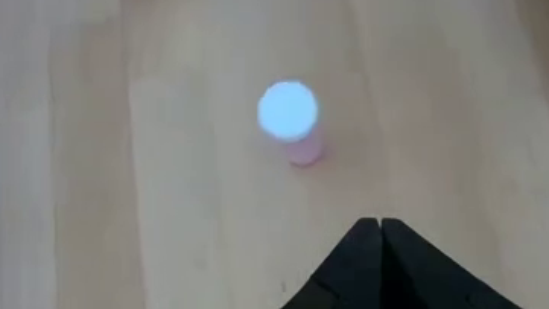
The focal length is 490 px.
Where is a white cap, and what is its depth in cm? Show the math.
Location: (288, 104)
Edge pixels: (266, 133), (309, 90)
Size in pixels = √((309 − 266)² + (133 − 90)²) = 61 px
Actual size ≈ 2.7 cm
Distance = focal length × actual size ÷ size in pixels = 490 × 2.7 ÷ 61 = 21.7 cm
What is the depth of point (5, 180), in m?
0.281
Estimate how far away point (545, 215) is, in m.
0.259
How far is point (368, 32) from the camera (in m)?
0.292
